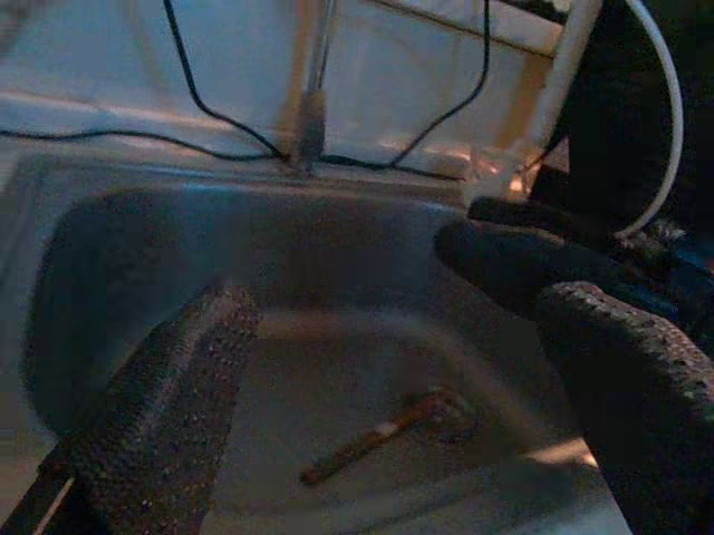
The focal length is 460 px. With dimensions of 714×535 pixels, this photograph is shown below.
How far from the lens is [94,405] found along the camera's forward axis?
6.5cm

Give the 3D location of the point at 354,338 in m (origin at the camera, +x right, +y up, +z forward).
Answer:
(-0.010, -0.089, 0.563)

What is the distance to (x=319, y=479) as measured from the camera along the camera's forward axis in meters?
0.392

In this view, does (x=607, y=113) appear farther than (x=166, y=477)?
Yes

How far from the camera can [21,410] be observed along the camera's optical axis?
6.58 inches

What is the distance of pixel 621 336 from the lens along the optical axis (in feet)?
0.254

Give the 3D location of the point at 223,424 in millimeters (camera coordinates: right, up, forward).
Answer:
(-24, -28, 79)

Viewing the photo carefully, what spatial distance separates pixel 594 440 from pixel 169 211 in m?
0.407

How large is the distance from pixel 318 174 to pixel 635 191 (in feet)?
1.159

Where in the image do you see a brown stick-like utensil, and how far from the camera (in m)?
(379, 436), 0.449 m

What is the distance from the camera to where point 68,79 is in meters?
0.419

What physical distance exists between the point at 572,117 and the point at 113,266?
1.750 feet

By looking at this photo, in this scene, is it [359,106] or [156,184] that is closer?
[156,184]

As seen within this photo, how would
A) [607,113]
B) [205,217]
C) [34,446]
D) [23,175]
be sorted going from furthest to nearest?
[607,113] → [205,217] → [23,175] → [34,446]

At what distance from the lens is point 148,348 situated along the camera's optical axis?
0.075m

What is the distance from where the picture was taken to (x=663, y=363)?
0.225ft

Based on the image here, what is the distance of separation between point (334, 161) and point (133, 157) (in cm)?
23.6

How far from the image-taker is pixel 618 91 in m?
0.503
